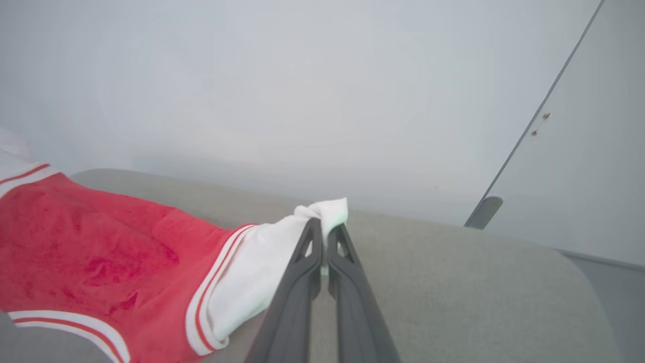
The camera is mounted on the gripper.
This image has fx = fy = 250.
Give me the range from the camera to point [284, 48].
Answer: The depth is 0.421 metres.
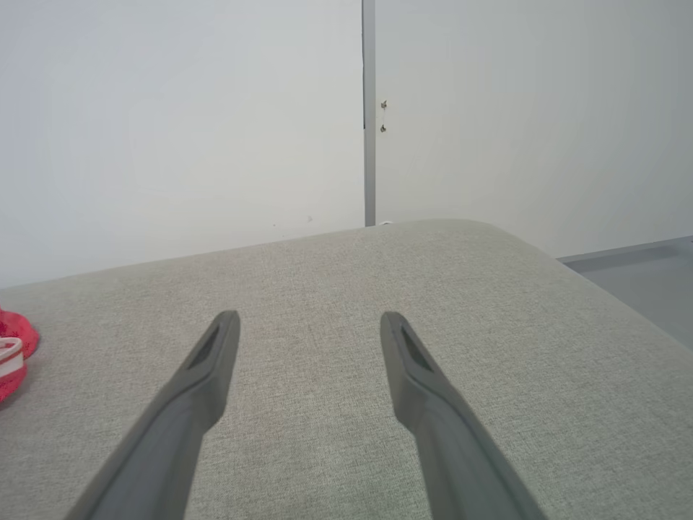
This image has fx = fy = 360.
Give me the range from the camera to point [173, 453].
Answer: The depth is 0.066 metres.
